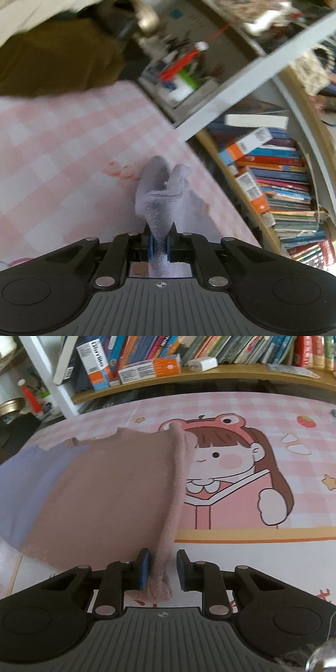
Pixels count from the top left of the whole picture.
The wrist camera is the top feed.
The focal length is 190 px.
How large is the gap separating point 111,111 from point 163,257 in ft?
0.87

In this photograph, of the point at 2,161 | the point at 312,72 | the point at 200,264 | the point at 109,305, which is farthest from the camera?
the point at 312,72

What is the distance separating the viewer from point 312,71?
323 millimetres

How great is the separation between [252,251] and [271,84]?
27.97 inches

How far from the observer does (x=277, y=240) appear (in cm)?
58.1

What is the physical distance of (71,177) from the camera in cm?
18.9

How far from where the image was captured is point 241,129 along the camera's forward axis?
0.49 meters

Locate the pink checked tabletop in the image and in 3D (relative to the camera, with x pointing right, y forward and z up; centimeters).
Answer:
[32,160], at (-13.6, 16.1, 0.9)

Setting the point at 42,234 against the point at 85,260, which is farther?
the point at 42,234

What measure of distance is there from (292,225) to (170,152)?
1.716 ft

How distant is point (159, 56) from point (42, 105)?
468mm

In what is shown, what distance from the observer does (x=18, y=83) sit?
168 mm

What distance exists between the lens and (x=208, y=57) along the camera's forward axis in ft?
2.04

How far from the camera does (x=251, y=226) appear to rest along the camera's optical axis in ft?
2.53

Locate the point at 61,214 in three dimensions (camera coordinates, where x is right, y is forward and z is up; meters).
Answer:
(-0.100, 0.159, -0.043)

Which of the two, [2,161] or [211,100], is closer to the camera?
[2,161]

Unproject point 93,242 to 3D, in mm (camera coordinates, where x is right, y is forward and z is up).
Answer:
(-37, 85, -36)

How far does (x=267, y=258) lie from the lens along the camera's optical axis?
0.07 metres
